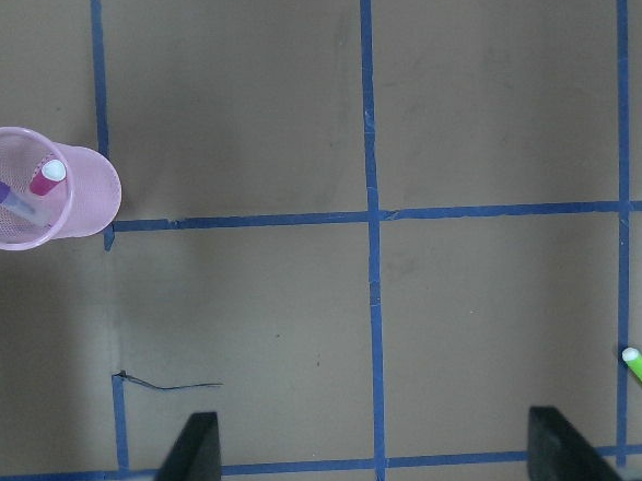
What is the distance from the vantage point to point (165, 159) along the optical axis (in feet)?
1.549

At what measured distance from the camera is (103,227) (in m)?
0.463

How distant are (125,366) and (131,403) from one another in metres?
0.037

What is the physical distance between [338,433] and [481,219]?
247 mm

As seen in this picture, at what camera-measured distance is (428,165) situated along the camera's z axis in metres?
0.473

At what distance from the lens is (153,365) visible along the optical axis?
48.7 centimetres

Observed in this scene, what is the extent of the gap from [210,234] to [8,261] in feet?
0.623

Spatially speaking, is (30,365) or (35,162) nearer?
(35,162)

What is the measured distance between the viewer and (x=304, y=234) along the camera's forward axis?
478 millimetres

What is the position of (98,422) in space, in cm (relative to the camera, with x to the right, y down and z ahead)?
(-21.2, 17.4, 49.1)

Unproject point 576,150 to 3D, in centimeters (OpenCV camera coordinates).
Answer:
(24.1, -8.5, 47.2)

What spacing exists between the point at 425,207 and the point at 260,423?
0.260 metres

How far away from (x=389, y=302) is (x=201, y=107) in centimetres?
25.2

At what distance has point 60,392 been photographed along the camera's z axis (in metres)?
0.489

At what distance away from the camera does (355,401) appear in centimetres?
49.0

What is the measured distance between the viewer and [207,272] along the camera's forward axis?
480 millimetres

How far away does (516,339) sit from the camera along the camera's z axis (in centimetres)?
48.6

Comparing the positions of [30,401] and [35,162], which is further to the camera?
[30,401]

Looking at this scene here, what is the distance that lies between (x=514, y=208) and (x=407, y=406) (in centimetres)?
21.5

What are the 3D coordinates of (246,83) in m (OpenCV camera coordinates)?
(-0.068, -0.144, 0.467)
